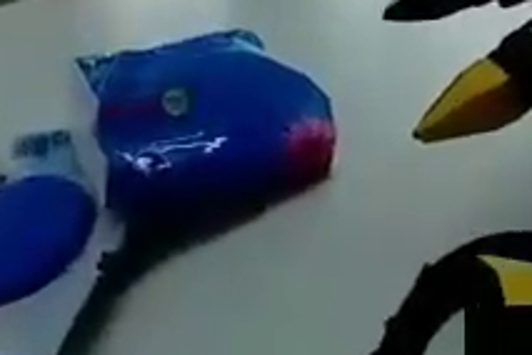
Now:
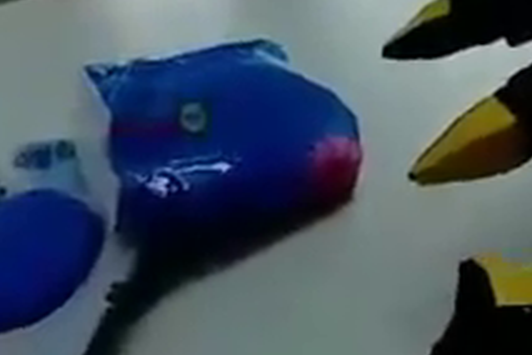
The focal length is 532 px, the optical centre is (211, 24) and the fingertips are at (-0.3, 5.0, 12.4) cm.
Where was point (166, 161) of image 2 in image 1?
[150, 142]
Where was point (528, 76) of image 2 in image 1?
[518, 38]
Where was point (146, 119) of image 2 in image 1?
[130, 103]
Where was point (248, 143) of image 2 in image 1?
[227, 124]
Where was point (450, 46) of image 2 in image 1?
[446, 8]
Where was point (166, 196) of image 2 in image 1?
[150, 173]
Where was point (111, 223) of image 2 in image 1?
[101, 201]
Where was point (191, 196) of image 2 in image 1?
[173, 172]
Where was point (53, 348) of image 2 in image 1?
[48, 315]
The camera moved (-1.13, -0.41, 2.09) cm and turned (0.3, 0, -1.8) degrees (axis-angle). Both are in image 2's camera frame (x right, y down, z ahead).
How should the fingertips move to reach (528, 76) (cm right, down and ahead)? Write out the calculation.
Same point in image 1: (518, 38)
Lens distortion: too large to triangulate
Depth by eye ≈ 19.5 cm
Right of the camera ≈ 13.4 cm
Down from the camera ≈ 2.2 cm
From the fingertips = (right, down, depth) - fingertips = (13.4, 2.2, 19.5) - (-0.3, 5.0, 12.4) = (13.7, -2.8, 7.1) cm
Would the fingertips close on that exact spot? no
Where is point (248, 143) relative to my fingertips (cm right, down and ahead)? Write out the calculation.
Same point in image 1: (227, 124)
Lens distortion: small
Corrected for the turn = (227, 124) rotated by (-0.3, 0, 1.8) degrees = (224, 127)
Shift in x = 224 - 248 = -24 px
Pixels from centre = 224 - 211 = 13 px
Depth = (focal length * move right - pixels from centre * move ahead) / shift = (532 * (-1.13) - 13 * 2.09) / (-24) = (-601.16 - 27.17) / (-24) = -628.33 / (-24) = 26.2 cm
Right of the camera = (x - centre x) * depth / focal length = (248 - 211) * 26.2 / 532 = 1.8 cm
Down from the camera = (y - centre y) * depth / focal length = (143 - 24) * 26.2 / 532 = 5.9 cm
From the fingertips = (right, down, depth) - fingertips = (1.8, 5.9, 26.2) - (-0.3, 5.0, 12.4) = (2.1, 0.9, 13.8) cm
Would the fingertips close on that exact spot? no
